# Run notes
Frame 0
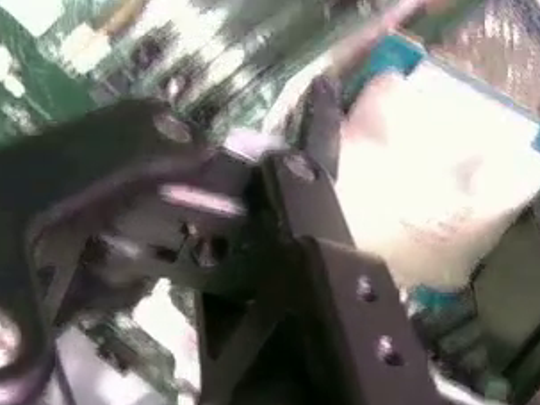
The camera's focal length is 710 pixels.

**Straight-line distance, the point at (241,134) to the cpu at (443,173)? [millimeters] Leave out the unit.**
42

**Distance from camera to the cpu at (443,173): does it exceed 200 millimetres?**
No

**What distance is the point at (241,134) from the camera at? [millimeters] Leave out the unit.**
127

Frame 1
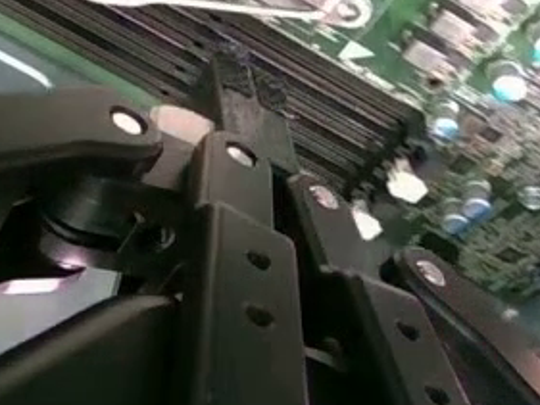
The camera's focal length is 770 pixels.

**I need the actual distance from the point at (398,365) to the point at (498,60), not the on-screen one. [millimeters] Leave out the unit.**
141

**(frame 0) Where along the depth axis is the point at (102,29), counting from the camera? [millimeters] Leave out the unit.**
172

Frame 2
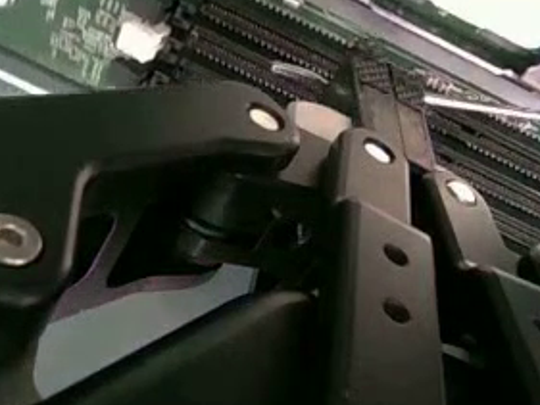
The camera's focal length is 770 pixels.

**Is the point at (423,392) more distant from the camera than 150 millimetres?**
No

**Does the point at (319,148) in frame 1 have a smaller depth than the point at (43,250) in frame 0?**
No

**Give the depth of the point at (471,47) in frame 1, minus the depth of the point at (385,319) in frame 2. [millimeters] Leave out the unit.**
126

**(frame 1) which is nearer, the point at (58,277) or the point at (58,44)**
point at (58,277)

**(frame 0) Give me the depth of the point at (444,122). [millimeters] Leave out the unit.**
137

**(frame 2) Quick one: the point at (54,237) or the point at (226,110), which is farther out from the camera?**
point at (226,110)

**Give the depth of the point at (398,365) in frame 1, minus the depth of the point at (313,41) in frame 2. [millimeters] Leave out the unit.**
-88

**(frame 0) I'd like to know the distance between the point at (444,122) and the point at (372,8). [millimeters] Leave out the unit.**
49

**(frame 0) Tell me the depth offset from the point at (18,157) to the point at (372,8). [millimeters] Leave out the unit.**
86

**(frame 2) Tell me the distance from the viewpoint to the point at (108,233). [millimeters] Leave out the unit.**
98

